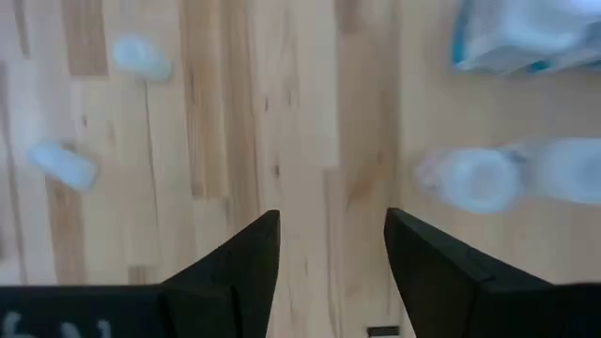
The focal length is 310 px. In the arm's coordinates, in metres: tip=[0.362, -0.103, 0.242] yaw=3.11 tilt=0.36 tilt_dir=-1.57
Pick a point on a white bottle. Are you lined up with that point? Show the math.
White bottle: at (63, 164)
Where the gripper would land: (314, 186)
Error right in the image: about -0.277 m
Error up in the image: about 0.024 m
Image right, in the arm's axes = (cos(yaw), sin(yaw)) = (cos(3.11), sin(3.11)) = (-1.000, 0.032)
Image up, in the arm's axes = (-sin(yaw), cos(yaw)) = (-0.032, -1.000)
Move = error right * image right + error up * image up = -0.277 * (-1.000, 0.032) + 0.024 * (-0.032, -1.000) = (0.276, -0.033) m
Target = tip + move = (0.362, -0.103) + (0.276, -0.033) = (0.638, -0.136) m
Distance to move = sqrt(0.276^2 + (-0.033)^2) = 0.278 m
Lined up (within 0.02 m)? 0.278 >= 0.02, so no
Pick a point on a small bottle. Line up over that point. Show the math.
Small bottle: at (138, 57)
Where the gripper would land: (314, 186)
Error right in the image: about -0.171 m
Error up in the image: about 0.127 m
Image right, in the arm's axes = (cos(yaw), sin(yaw)) = (cos(3.11), sin(3.11)) = (-1.000, 0.032)
Image up, in the arm's axes = (-sin(yaw), cos(yaw)) = (-0.032, -1.000)
Move = error right * image right + error up * image up = -0.171 * (-1.000, 0.032) + 0.127 * (-0.032, -1.000) = (0.167, -0.132) m
Target = tip + move = (0.362, -0.103) + (0.167, -0.132) = (0.529, -0.235) m
Distance to move = sqrt(0.167^2 + (-0.132)^2) = 0.213 m
Lined up before moving (within 0.02 m)? 0.213 >= 0.02, so no
